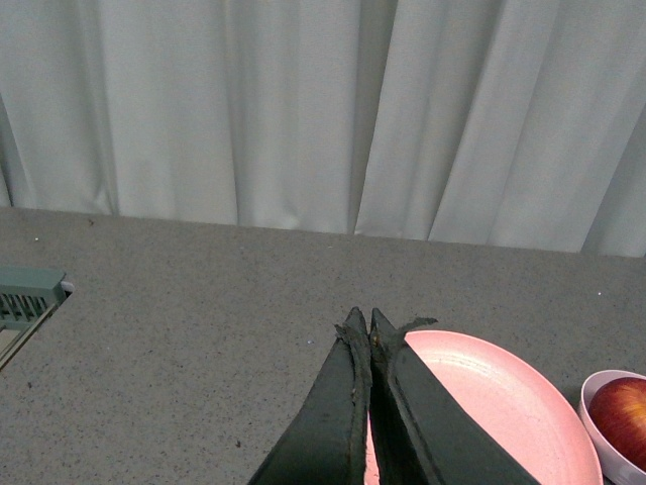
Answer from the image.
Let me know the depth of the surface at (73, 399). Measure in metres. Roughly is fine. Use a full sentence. Looking through the camera, the surface at (73, 399) is about 0.39 m away.
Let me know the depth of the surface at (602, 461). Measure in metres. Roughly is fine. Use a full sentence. Looking through the camera, the surface at (602, 461) is about 0.35 m away.
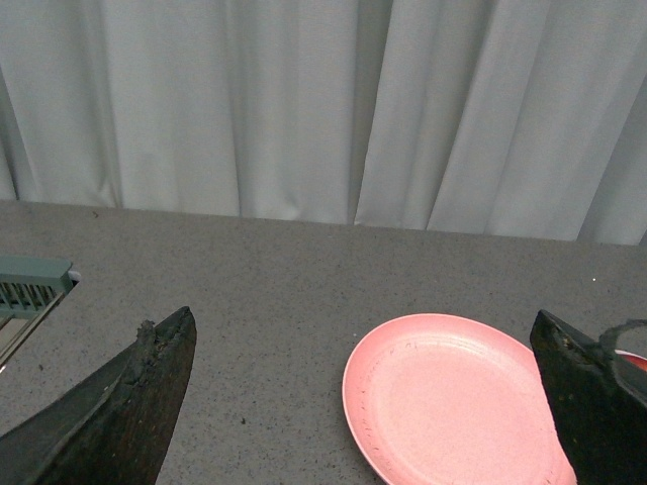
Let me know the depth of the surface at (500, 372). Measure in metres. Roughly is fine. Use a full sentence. Looking through the camera, the surface at (500, 372) is about 0.43 m away.
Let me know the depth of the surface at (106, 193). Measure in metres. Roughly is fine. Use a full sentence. Looking through the camera, the surface at (106, 193) is about 0.71 m away.
